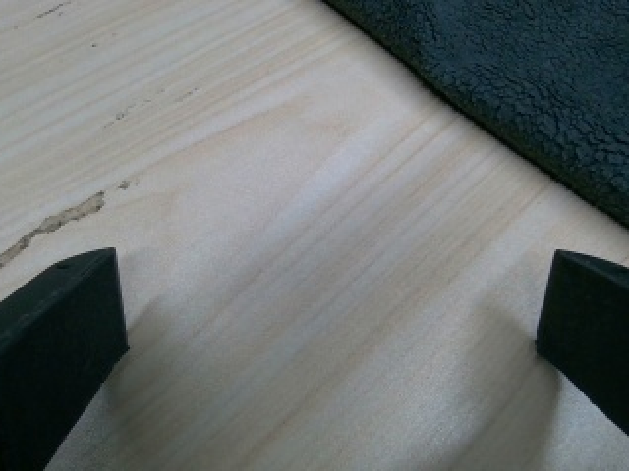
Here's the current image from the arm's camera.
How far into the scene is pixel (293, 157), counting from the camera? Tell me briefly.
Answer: Close to 12.0 cm.
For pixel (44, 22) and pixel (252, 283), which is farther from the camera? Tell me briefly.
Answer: It would be pixel (44, 22).
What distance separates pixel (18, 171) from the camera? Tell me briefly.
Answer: 11.3 cm or so.
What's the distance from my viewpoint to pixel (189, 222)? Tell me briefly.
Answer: I'd estimate 10.9 cm.
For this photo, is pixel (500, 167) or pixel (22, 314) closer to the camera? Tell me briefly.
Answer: Pixel (22, 314) is closest.
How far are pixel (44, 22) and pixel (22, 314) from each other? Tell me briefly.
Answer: ~12.9 cm
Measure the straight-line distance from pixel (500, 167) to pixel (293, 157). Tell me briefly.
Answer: Somewhere around 5.8 cm.
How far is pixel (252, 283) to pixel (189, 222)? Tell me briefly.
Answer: Roughly 2.4 cm in a straight line.
